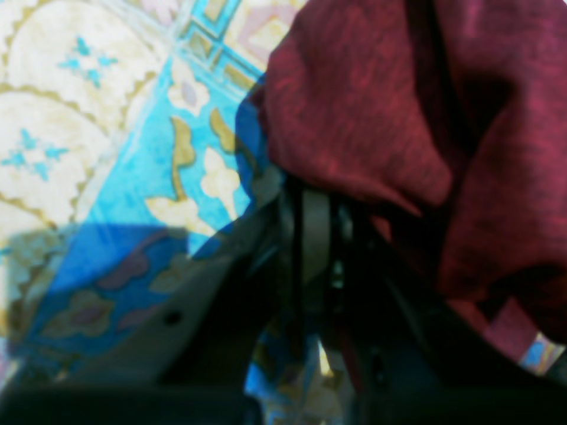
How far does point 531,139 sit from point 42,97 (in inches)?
4.66

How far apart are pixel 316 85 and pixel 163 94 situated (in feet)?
0.151

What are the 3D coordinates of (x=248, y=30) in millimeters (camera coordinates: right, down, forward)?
(-11, -59, 107)

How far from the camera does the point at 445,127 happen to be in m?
0.080

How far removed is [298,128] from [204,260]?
0.168 feet

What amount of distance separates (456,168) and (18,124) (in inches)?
4.39

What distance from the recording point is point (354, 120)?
0.261ft

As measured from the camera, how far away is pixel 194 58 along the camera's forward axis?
0.100m

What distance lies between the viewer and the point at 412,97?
0.078m

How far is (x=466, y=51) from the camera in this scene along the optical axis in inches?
2.82

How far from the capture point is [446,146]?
81 millimetres

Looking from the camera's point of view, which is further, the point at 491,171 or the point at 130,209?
the point at 130,209

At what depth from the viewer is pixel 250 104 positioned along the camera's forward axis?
10.8 centimetres

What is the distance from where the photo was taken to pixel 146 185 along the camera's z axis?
9.7 cm

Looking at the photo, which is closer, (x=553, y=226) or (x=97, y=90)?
(x=553, y=226)

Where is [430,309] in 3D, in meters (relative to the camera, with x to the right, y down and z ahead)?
(0.030, 0.020, 0.063)

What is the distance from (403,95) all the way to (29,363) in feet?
0.385

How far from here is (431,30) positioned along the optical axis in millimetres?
76

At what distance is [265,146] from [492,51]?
6.9cm

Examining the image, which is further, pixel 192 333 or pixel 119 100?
pixel 119 100

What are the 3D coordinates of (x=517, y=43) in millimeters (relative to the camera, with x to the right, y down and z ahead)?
(54, -39, 69)
